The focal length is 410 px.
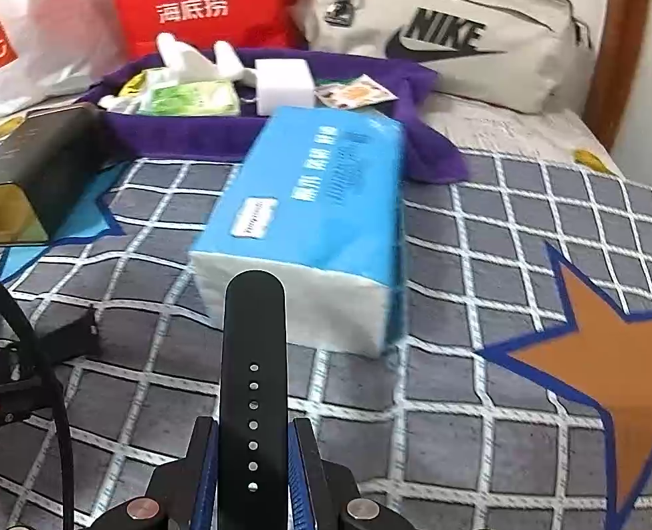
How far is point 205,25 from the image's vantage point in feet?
1.462

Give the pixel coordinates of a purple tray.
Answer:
(184, 138)

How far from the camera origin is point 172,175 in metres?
0.309

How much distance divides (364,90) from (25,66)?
438 millimetres

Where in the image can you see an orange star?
[626, 366]

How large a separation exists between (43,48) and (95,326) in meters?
0.448

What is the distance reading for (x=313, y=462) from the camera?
9.0cm

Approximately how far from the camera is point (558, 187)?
30.4 centimetres

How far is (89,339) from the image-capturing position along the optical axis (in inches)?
7.51

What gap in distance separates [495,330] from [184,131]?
26.6cm

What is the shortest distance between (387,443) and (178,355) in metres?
0.110

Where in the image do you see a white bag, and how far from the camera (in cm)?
(11, 25), 34.5 cm

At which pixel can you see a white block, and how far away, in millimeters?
(282,85), 341 millimeters

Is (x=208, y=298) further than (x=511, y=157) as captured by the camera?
No

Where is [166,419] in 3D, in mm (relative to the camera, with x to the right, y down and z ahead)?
(-73, 71, 171)

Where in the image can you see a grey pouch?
(446,31)

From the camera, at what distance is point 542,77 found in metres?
0.425

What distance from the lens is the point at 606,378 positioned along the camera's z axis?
19.2 cm

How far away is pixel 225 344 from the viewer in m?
0.130

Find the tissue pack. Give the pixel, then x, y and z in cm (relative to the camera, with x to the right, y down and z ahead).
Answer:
[315,219], at (-0.4, -2.0, 18.2)

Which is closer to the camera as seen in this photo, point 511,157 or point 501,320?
point 501,320

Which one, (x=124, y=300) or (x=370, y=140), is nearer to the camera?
(x=124, y=300)

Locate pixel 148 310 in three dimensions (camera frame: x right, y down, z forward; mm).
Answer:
(-95, 23, 206)
